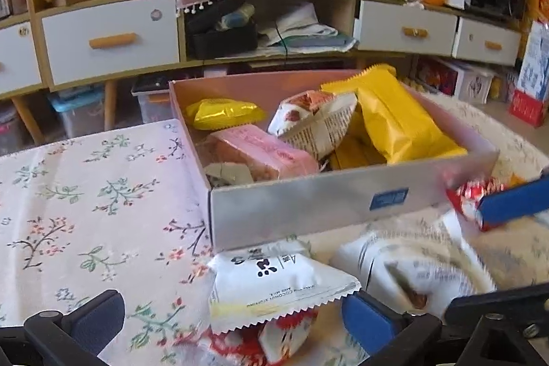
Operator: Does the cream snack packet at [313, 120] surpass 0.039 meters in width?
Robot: yes
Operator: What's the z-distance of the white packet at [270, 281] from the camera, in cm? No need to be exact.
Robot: That's 15 centimeters.
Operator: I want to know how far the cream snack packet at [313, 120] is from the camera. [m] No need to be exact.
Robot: Close to 0.27 meters.
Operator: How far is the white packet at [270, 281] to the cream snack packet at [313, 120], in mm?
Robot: About 157 millimeters apart.
